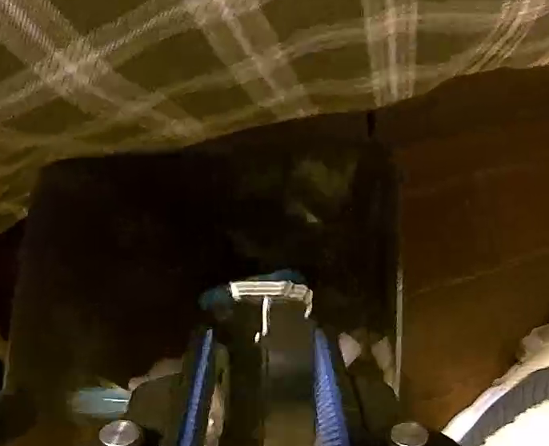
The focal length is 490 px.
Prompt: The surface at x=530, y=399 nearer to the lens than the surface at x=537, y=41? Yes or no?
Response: No

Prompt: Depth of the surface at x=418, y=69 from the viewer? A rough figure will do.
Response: 15 centimeters

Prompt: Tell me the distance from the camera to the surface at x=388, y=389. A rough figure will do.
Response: 10 centimeters

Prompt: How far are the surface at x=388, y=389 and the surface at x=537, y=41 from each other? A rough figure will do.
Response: 12 centimeters

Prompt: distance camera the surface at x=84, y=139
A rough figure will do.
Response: 15 centimeters

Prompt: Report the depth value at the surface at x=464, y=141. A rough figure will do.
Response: 42 centimeters

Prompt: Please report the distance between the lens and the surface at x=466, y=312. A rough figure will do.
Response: 38 centimeters

